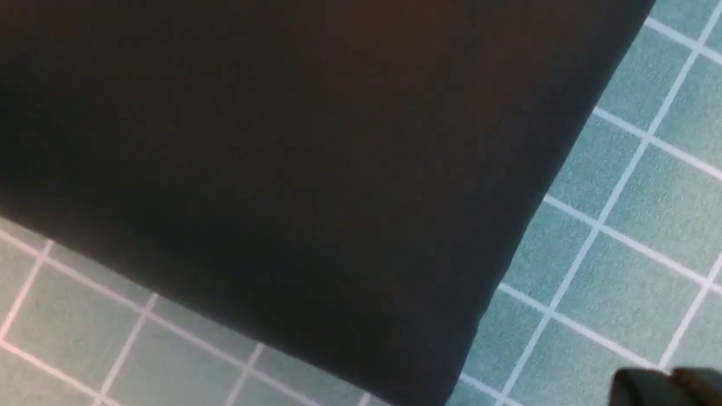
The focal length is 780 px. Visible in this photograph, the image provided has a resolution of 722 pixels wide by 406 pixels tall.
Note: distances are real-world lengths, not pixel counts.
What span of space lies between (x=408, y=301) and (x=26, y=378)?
0.537ft

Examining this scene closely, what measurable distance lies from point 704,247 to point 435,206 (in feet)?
0.34

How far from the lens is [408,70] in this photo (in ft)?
0.95

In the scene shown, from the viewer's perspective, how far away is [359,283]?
29.4cm

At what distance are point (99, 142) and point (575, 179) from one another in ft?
0.60

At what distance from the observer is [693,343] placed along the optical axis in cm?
29.8

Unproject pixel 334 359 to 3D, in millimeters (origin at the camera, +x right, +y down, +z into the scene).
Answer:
(-10, 60, 300)

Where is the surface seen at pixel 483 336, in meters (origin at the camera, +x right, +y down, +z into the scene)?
(0.048, 0.053, 0.306)

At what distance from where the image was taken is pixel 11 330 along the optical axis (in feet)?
1.08

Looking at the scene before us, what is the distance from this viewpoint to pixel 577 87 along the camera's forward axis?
28.7 cm

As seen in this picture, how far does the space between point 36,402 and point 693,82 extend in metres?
0.29

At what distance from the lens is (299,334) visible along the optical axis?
0.30 metres

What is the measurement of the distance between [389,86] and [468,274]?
76 mm

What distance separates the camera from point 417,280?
0.29m

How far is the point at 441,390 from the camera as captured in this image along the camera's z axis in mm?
298

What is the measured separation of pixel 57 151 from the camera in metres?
0.30

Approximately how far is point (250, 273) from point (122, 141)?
7.0cm

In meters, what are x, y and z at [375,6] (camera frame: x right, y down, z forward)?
(0.005, -0.072, 0.291)
